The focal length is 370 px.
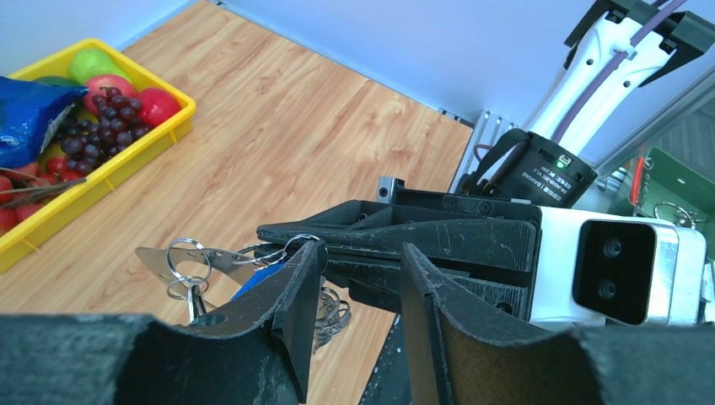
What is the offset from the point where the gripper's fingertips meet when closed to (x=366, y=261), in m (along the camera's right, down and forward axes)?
(0.002, 0.007, 0.012)

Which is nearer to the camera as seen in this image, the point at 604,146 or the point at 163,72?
the point at 163,72

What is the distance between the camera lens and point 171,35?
77.0cm

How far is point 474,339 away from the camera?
61 millimetres

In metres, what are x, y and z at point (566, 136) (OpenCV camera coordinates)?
(0.168, -0.058, 0.302)

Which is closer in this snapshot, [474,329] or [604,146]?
[474,329]

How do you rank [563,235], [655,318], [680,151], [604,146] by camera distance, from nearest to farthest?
[655,318] < [563,235] < [604,146] < [680,151]

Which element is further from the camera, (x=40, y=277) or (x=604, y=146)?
(x=604, y=146)

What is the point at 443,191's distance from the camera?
70.1 cm

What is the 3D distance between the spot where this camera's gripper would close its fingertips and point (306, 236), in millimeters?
24

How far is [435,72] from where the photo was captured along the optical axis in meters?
0.816

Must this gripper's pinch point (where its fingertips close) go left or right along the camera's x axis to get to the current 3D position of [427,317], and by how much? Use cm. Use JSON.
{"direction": "right", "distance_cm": 1.7}

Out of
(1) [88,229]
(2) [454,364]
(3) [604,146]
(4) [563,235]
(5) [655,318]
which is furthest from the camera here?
(3) [604,146]

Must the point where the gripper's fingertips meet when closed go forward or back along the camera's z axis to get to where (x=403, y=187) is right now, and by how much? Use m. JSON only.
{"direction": "forward", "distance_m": 0.074}

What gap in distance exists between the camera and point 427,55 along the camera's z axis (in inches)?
31.25

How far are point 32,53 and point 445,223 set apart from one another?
77.7 cm

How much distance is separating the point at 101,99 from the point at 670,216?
1.093m

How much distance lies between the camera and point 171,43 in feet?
2.490

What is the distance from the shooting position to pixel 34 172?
501mm

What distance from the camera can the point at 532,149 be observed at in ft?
0.800

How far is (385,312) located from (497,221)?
42.5cm

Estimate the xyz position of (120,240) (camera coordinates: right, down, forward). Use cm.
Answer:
(-36.1, 5.2, 53.5)

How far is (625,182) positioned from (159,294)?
919 mm

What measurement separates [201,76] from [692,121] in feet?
10.306

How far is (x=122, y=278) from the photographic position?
1.671 feet

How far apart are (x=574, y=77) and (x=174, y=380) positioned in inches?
13.85

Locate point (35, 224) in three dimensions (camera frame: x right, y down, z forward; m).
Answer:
(-0.426, 0.023, 0.467)
